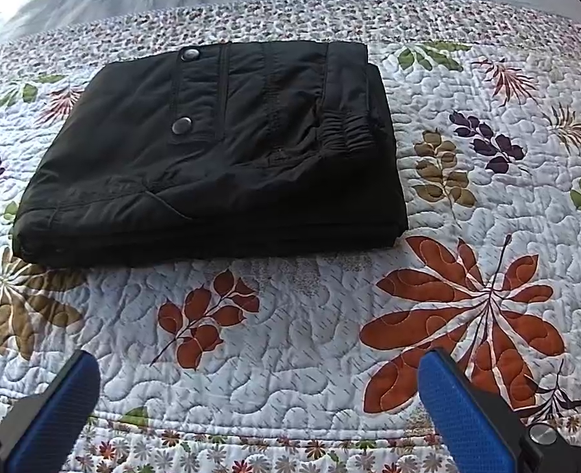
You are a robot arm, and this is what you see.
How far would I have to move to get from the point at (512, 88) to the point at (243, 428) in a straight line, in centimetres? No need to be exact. 48 centimetres
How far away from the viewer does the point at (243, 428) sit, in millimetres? 251 millimetres
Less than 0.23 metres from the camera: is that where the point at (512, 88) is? no
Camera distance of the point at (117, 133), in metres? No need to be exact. 0.32 metres
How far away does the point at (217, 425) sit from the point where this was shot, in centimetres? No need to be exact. 25 centimetres
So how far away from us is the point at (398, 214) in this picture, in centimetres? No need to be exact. 29 centimetres
